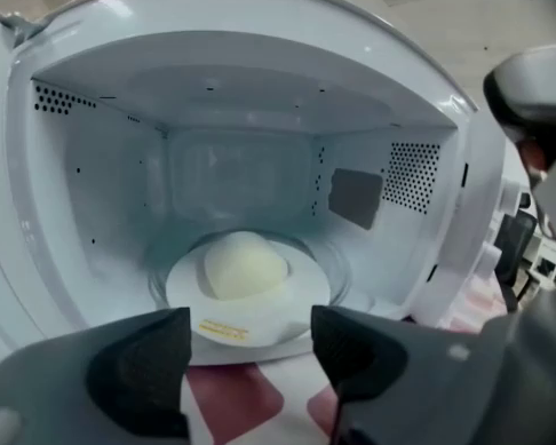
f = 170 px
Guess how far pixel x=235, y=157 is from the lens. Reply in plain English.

Pixel x=235, y=157 is at a depth of 31.7 centimeters.

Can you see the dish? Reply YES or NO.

YES

